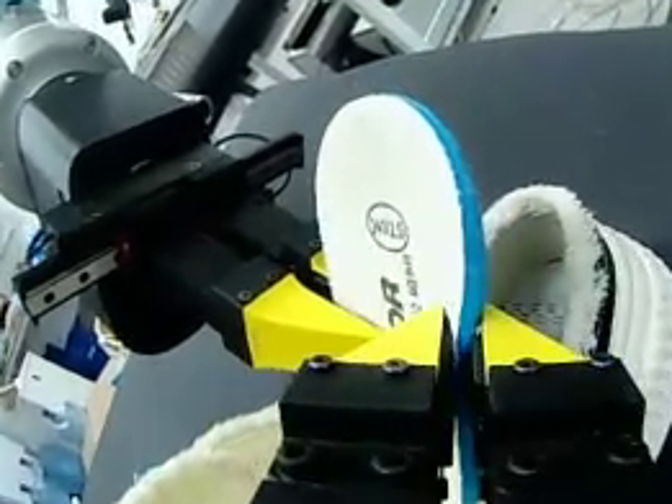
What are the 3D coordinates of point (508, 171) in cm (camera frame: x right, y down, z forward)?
(7.8, -3.6, 23.6)

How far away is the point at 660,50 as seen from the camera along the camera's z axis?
7.24 inches

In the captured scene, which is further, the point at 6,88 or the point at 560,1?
the point at 560,1

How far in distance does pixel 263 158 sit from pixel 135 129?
53 millimetres

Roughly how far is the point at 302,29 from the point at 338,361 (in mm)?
2196

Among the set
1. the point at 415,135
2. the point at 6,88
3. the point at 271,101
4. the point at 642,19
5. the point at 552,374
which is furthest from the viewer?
the point at 642,19

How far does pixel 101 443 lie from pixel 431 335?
2.113 ft

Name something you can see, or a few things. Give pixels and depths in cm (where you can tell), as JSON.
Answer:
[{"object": "white insole", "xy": [390, 204], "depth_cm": 12.2}, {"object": "shoe", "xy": [629, 307]}]

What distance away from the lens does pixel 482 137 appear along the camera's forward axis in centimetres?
26.0

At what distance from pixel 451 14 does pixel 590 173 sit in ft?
5.43

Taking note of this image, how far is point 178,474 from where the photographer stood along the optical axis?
0.427 ft

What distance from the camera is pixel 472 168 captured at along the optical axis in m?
0.26

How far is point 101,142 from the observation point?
17.8 centimetres

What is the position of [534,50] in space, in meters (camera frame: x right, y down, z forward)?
(0.101, -0.103, 0.253)

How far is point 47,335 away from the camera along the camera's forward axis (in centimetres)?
402.5

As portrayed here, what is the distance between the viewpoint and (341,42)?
193.3 centimetres

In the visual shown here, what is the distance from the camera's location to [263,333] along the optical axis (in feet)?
0.48

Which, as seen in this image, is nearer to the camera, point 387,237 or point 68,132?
point 387,237
